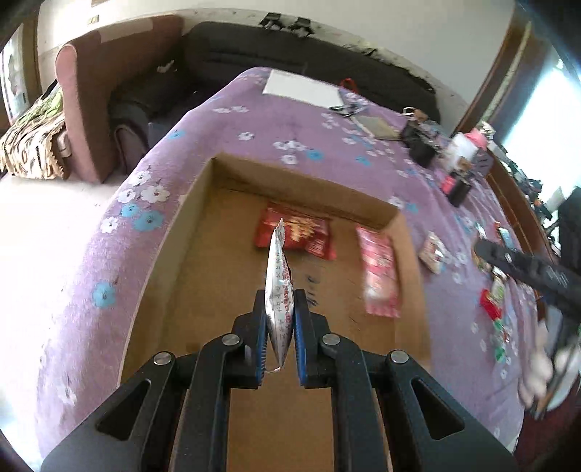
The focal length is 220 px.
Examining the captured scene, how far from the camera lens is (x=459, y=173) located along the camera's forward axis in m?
0.314

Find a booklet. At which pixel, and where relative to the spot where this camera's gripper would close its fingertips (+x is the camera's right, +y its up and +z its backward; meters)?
(377, 127), offset (0.221, 0.285, -0.296)

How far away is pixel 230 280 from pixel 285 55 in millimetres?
1442

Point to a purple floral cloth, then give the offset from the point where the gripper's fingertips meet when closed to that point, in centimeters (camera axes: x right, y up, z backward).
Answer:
(109, 254), offset (-13.9, 2.2, -1.3)

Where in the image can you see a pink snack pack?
(379, 276)

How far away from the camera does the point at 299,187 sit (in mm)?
209

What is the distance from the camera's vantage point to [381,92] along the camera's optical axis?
1.140 meters

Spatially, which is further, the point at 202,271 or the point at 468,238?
the point at 468,238

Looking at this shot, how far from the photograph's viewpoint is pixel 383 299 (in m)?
0.176

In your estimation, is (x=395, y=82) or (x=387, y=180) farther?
(x=395, y=82)

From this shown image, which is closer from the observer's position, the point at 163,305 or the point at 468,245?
the point at 163,305

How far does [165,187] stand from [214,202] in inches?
2.04

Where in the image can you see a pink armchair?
(90,109)

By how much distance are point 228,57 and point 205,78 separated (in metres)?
0.202

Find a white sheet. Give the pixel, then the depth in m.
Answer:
(301, 89), 0.446 m

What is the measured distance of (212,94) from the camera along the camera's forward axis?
1.154 metres

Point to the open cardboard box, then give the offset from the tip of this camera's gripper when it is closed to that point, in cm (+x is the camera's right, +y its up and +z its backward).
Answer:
[203,188], offset (-6.7, 7.8, -5.5)

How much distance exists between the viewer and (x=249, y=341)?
75mm

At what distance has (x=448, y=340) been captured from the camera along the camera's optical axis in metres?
0.182

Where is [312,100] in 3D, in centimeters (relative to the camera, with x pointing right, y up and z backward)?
(7.1, 30.4, -42.3)

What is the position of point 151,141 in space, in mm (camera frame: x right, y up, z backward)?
(-668, 501, -947)

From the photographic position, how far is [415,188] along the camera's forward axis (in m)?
0.323

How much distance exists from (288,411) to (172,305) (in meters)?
0.112
